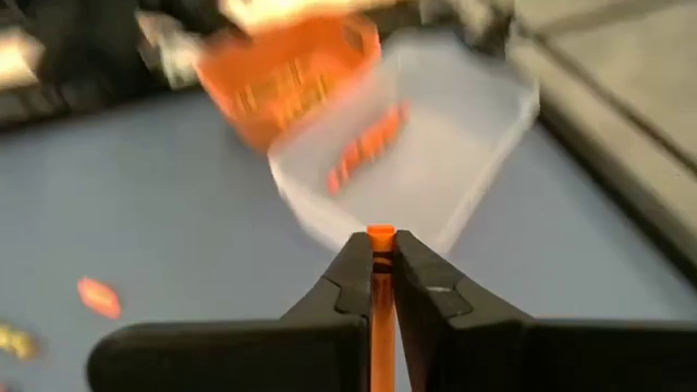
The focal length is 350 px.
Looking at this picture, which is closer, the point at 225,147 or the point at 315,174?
the point at 315,174

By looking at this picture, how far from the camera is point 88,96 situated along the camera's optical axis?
370mm

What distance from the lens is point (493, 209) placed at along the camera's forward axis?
0.289m

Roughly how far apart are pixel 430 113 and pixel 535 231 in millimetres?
148

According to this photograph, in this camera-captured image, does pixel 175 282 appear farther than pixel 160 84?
No

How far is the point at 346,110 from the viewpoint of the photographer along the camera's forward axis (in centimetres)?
28.9

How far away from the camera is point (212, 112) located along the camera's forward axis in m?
0.363

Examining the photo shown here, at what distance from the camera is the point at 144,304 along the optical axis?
0.827 feet

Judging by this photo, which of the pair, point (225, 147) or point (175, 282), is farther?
point (225, 147)

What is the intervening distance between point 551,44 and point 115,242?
2198 millimetres

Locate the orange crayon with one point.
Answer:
(380, 294)

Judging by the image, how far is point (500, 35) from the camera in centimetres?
39.9

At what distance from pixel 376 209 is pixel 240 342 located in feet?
0.853

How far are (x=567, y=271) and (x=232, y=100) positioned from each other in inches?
13.21

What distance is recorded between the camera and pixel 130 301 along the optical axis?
254 millimetres

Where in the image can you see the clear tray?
[436,143]

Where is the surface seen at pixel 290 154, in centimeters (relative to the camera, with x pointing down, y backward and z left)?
(-2.9, -25.4, 4.1)

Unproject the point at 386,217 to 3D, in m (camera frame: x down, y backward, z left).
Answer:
(0.019, -0.287, -0.031)

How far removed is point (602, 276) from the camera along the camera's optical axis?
0.836 feet
